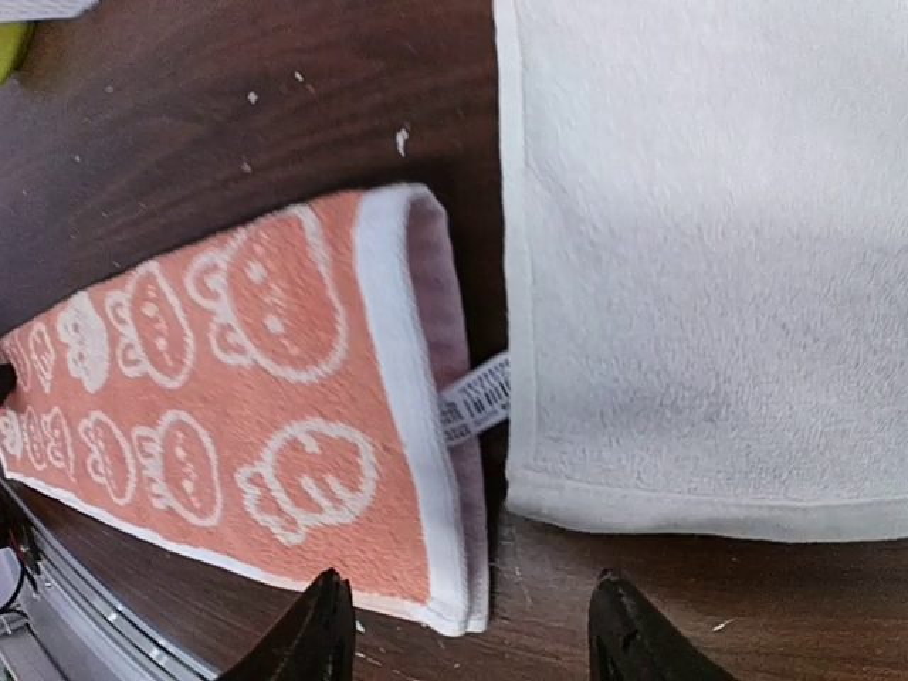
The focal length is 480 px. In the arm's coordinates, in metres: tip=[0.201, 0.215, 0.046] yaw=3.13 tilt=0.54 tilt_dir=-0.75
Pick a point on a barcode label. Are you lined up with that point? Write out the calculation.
Barcode label: at (474, 405)
Spot straight below the gripper: (517, 534)
Error right in the picture ≈ -0.008 m
Error up in the picture ≈ 0.037 m
Picture right, in the arm's axes = (cos(yaw), sin(yaw)) = (cos(3.13), sin(3.13)) = (-1.000, 0.012)
Picture up, in the arm's axes = (-sin(yaw), cos(yaw)) = (-0.012, -1.000)
Move = error right × picture right + error up × picture up = -0.008 × (-1.000, 0.012) + 0.037 × (-0.012, -1.000) = (0.008, -0.037) m
New position = tip + move = (0.201, 0.215) + (0.008, -0.037) = (0.209, 0.178) m
Distance to move = √(0.008² + (-0.037)²) = 0.038 m
Lined up (within 0.02 m)? 0.038 ≥ 0.02, so no
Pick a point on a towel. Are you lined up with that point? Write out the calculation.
Towel: at (704, 155)
Spot straight below the gripper: (517, 534)
Error right in the picture ≈ 0.047 m
Error up in the picture ≈ 0.094 m
Picture right, in the arm's axes = (cos(yaw), sin(yaw)) = (cos(3.13), sin(3.13)) = (-1.000, 0.012)
Picture up, in the arm's axes = (-sin(yaw), cos(yaw)) = (-0.012, -1.000)
Move = error right × picture right + error up × picture up = 0.047 × (-1.000, 0.012) + 0.094 × (-0.012, -1.000) = (-0.048, -0.093) m
New position = tip + move = (0.201, 0.215) + (-0.048, -0.093) = (0.153, 0.122) m
Distance to move = √((-0.048)² + (-0.093)²) = 0.105 m
Lined up (within 0.02 m)? 0.105 ≥ 0.02, so no
